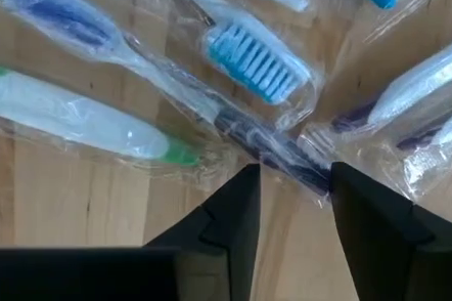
**Question:** Say the move that gets the fingers lined up with the blue-and-white toothbrush seen at (89, 20).
**Answer:** Move the gripper 2.3 inches to the left and 1.9 inches up.

